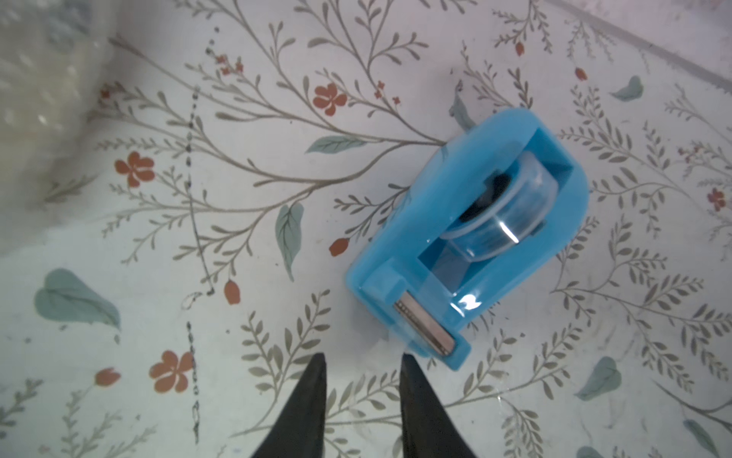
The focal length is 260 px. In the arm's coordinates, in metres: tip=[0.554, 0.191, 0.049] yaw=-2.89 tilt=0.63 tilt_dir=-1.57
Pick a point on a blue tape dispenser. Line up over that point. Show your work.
Blue tape dispenser: at (492, 208)
Spot straight below the gripper: (354, 348)
Error right in the picture ~ 0.037 m
Error up in the picture ~ 0.053 m
Picture right, in the arm's axes = (cos(yaw), sin(yaw)) = (cos(-2.89), sin(-2.89)) = (-0.969, -0.249)
Picture up, in the arm's axes = (-sin(yaw), cos(yaw)) = (0.249, -0.969)
Move = error right * picture right + error up * picture up = 0.037 * (-0.969, -0.249) + 0.053 * (0.249, -0.969) = (-0.023, -0.061) m
Goal = tip + move = (0.554, 0.191) + (-0.023, -0.061) = (0.531, 0.130) m
Distance to move = sqrt((-0.023)**2 + (-0.061)**2) = 0.065 m
Lined up to begin with (within 0.02 m)? 0.065 >= 0.02, so no
